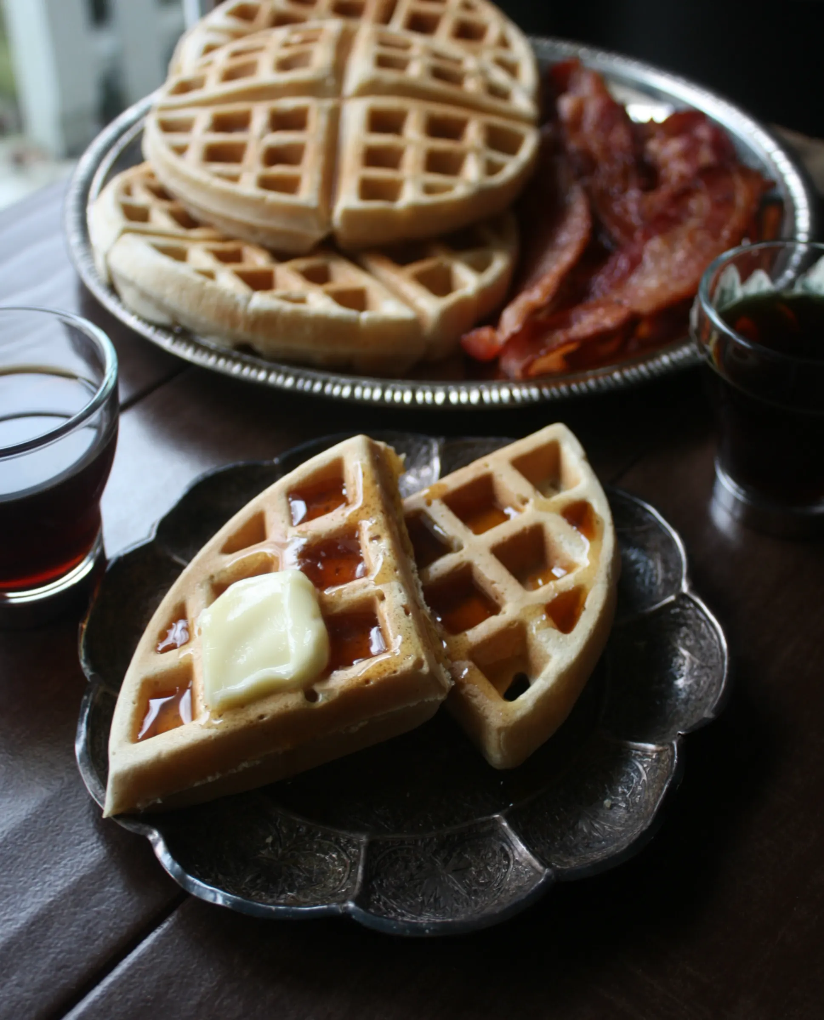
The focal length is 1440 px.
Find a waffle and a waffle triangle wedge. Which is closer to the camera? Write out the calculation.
Waffle: at (298, 290), depth ≈ 53.1 cm
Waffle triangle wedge: at (356, 620), depth ≈ 40.3 cm
Compare the depths: 40.3 < 53.1
Closer to the camera: waffle triangle wedge
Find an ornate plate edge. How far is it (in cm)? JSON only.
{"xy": [365, 840], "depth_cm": 38.4}
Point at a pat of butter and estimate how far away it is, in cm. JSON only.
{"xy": [262, 640], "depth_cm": 38.8}
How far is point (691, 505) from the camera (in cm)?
49.5
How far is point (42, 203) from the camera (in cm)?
63.4
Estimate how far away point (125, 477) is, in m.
0.500
